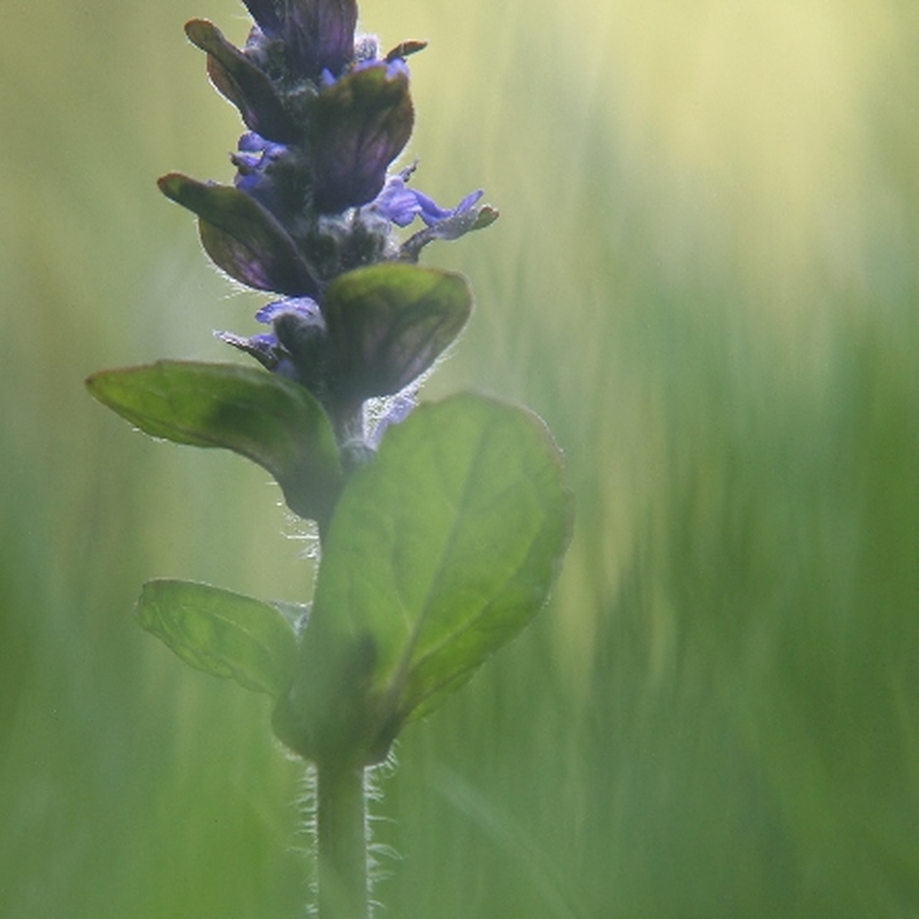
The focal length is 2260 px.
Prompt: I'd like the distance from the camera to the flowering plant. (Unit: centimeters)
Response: around 24.5 cm

